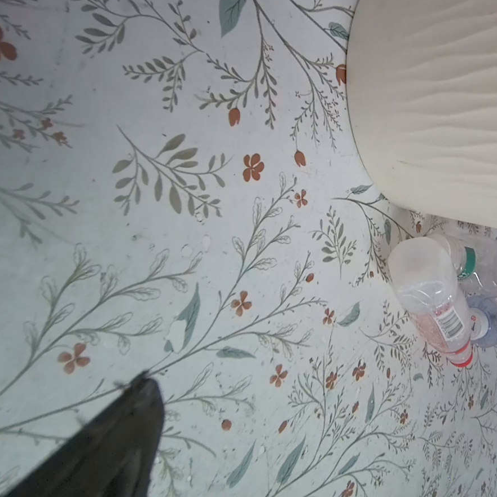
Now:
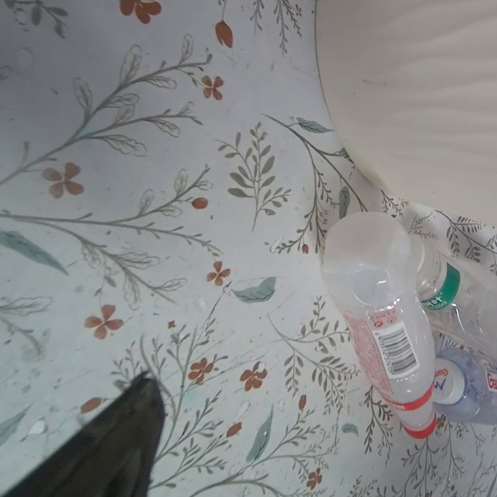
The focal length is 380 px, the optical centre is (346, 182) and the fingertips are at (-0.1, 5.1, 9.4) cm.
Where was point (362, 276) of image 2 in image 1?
[424, 288]
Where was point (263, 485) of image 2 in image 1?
[377, 433]
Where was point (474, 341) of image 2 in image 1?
[490, 292]
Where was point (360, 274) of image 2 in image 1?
[422, 287]
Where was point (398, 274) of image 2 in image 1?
[448, 280]
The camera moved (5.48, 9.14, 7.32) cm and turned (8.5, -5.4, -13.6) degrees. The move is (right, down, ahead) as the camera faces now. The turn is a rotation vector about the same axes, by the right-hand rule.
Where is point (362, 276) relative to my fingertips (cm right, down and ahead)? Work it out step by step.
Same point in image 1: (424, 288)
Lens distortion: small
Corrected for the turn = (424, 288) rotated by (-8.5, 5.4, 13.6) degrees = (431, 376)
Shift in y = 376 - 276 = 100 px
Pixels from centre = 376 - 182 = 194 px
Depth = (focal length * move down - pixels from centre * move ahead) / shift = (380 * 9.14 - 194 * 7.32) / 100 = (3473.2 - 1420.08) / 100 = 2053.12 / 100 = 20.5 cm
Right of the camera ~ 0.9 cm
Down from the camera ~ 4.8 cm
Offset = (right, down, depth) - fingertips = (0.9, 4.8, 20.5) - (-0.1, 5.1, 9.4) = (1.0, -0.3, 11.1) cm
Between the fingers? no
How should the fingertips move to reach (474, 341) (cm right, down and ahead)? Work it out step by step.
Same point in image 1: (490, 292)
Lens distortion: small
Corrected for the turn = (490, 292) rotated by (-8.5, 5.4, 13.6) degrees = (503, 401)
Shift in y = 401 - 341 = 60 px
Pixels from centre = 401 - 182 = 219 px
Depth = (focal length * move down - pixels from centre * move ahead) / shift = (380 * 9.14 - 219 * 7.32) / 60 = (3473.2 - 1603.08) / 60 = 1870.12 / 60 = 31.2 cm
Right of the camera ~ 10.5 cm
Down from the camera ~ 12.3 cm
Offset = (right, down, depth) - fingertips = (10.5, 12.3, 31.2) - (-0.1, 5.1, 9.4) = (10.6, 7.2, 21.8) cm
Between the fingers? no
